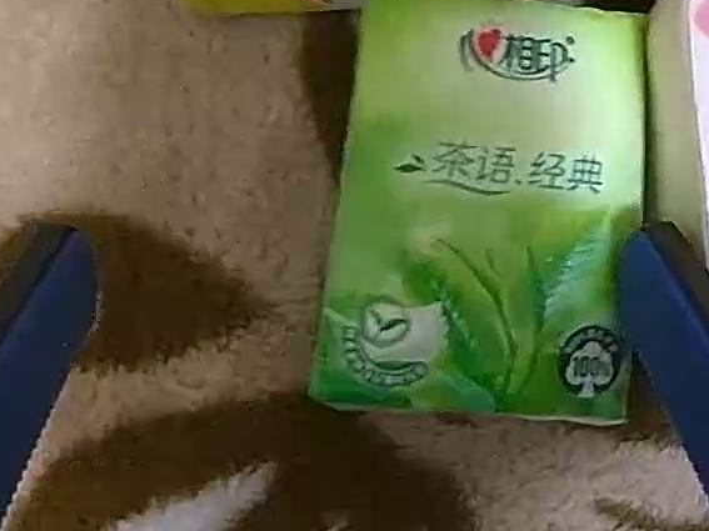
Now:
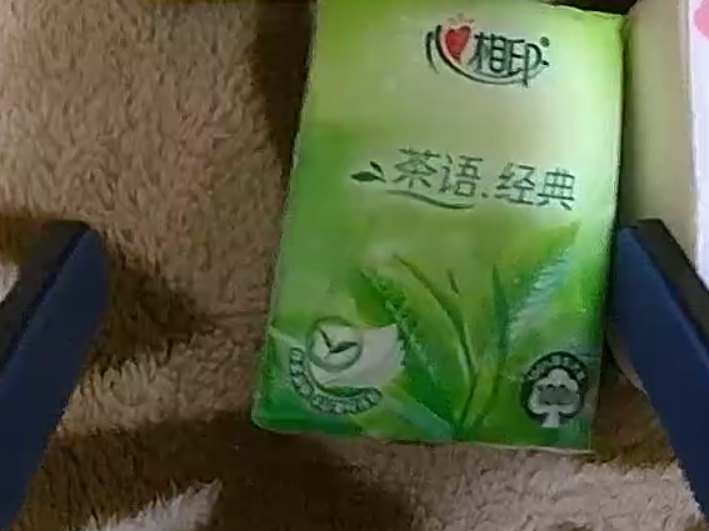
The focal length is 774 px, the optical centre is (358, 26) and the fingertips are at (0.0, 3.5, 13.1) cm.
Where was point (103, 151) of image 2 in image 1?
[165, 153]
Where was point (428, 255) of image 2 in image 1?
[468, 238]
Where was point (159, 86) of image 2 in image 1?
[216, 93]
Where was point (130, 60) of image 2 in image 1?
[188, 70]
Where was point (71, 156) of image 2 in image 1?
[135, 159]
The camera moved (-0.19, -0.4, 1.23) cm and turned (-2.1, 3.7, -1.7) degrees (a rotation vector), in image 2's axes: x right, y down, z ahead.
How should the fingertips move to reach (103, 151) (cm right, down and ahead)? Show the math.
Match in image 1: (165, 153)
Lens distortion: too large to triangulate
Estimated depth ≈ 13.7 cm
Right of the camera ≈ -4.8 cm
Down from the camera ≈ 2.3 cm
From the fingertips = (right, down, depth) - fingertips = (-4.8, 2.3, 13.7) - (0.0, 3.5, 13.1) = (-4.8, -1.2, 0.6) cm
Would the fingertips close on that exact spot? maybe
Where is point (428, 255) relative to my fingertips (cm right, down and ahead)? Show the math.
Match in image 1: (468, 238)
Lens distortion: small
Without the rotation = (468, 238) rotated by (2.1, -3.7, 1.7) degrees = (411, 209)
Disparity in y = 209 - 255 = -46 px
Pixels from centre = 209 - 26 = 183 px
Depth = (focal length × move down - pixels from centre × move ahead) / disparity = (774 × (-0.4) - 183 × 1.23) / (-46) = (-309.6 - 225.09) / (-46) = -534.69 / (-46) = 11.6 cm
Right of the camera ≈ 1.1 cm
Down from the camera ≈ 3.6 cm
From the fingertips = (right, down, depth) - fingertips = (1.1, 3.6, 11.6) - (0.0, 3.5, 13.1) = (1.1, 0.1, -1.5) cm
Would the fingertips close on that exact spot? yes
